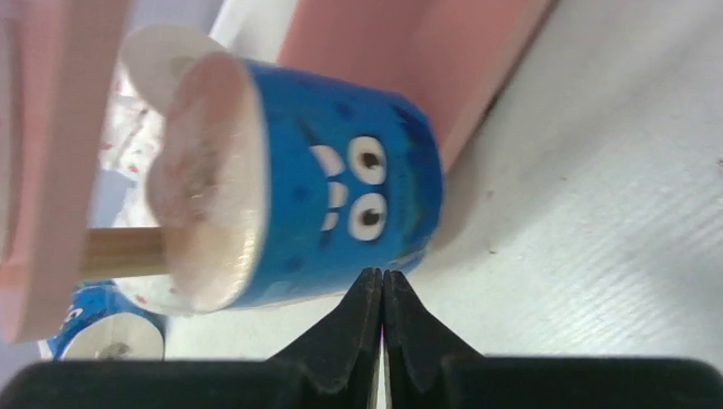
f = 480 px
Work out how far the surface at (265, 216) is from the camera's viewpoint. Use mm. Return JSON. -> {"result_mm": 171}
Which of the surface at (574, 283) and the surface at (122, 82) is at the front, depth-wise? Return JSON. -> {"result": "surface at (574, 283)"}
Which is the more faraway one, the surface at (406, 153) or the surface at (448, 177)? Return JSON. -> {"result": "surface at (448, 177)"}
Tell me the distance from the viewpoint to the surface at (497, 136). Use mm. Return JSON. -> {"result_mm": 249}
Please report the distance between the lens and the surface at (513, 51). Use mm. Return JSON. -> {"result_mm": 220}
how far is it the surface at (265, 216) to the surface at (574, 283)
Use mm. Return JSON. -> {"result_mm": 143}
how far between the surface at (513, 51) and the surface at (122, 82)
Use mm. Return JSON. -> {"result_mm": 308}
